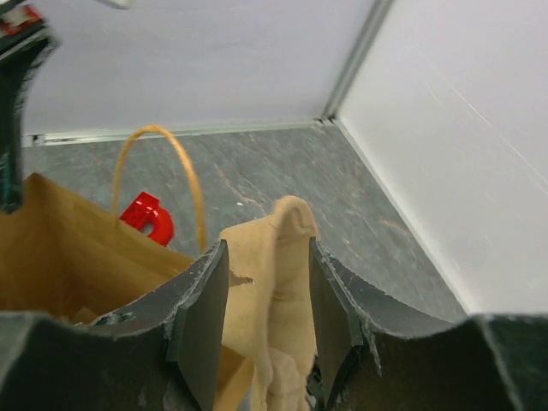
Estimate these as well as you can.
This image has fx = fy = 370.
What's farther from the viewpoint: point (353,355) or point (206,226)? point (206,226)
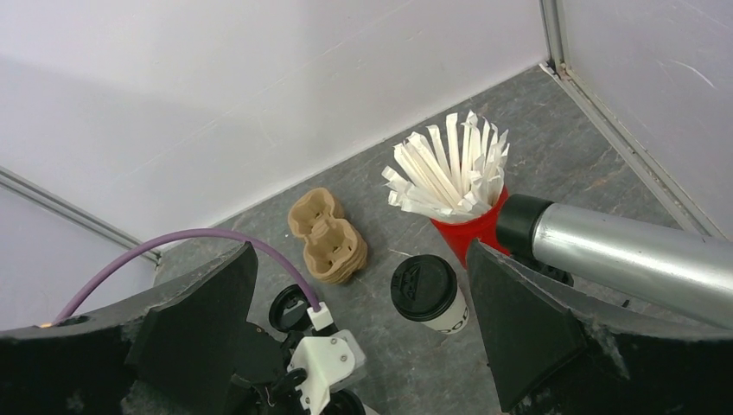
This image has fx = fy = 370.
What's farther from the viewpoint: point (528,318) or point (433,394)? point (433,394)
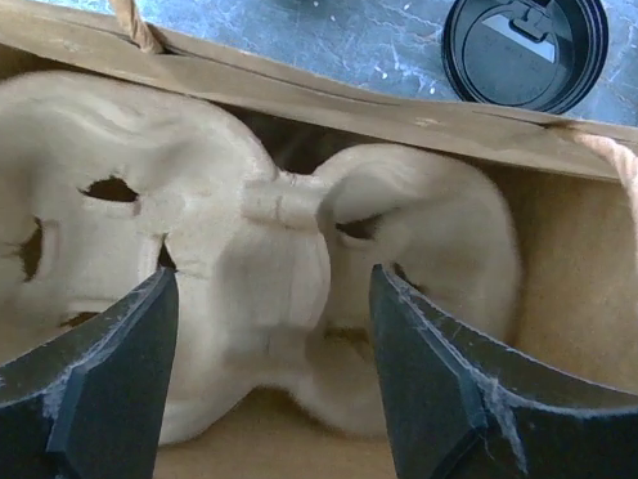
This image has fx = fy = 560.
What's farther from the viewpoint: point (134,250) or point (148,305)? point (134,250)
